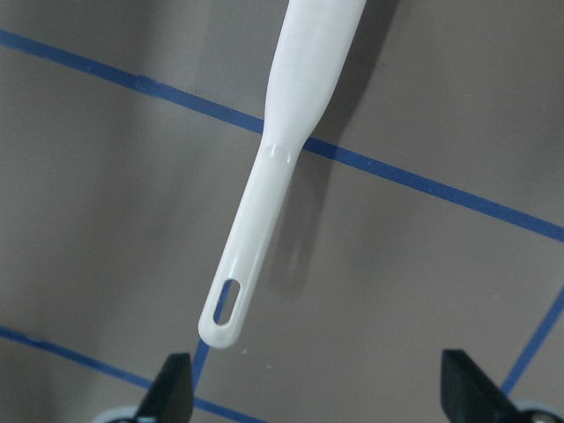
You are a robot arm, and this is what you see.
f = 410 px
Q1. Is it more than 400 millimetres from the camera to the point at x=115, y=239? True or false?
A1. False.

Q2. How far does the point at x=92, y=239 sit from the point at x=310, y=318? In millimetres, please. Roughly is fine. Write numbers in words.
A2. One hundred eighty-five millimetres.

Q3. From the camera, how far is the point at x=92, y=239? In millimetres, please. Roughly is fine. Write numbers in words.
A3. Three hundred twenty-four millimetres.

Q4. Which is farther out, the point at x=492, y=343 or the point at x=348, y=18?
A4. The point at x=492, y=343.

Q5. what depth is the point at x=310, y=318 at
In millimetres, please. Roughly is fine. Write numbers in words.
A5. Three hundred twenty-seven millimetres.

Q6. Let me know the depth of the point at x=115, y=97. In millimetres, please. Roughly is fine. Write numbers in words.
A6. Two hundred ninety millimetres.

Q7. Give me the direct distance from the point at x=492, y=343 to the point at x=115, y=97. In millimetres, please. Roughly is fine. Write numbers in words.
A7. Three hundred forty millimetres.

